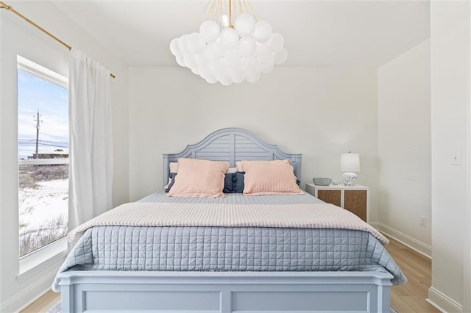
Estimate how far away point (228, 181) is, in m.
3.073
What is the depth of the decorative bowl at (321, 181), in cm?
339.5
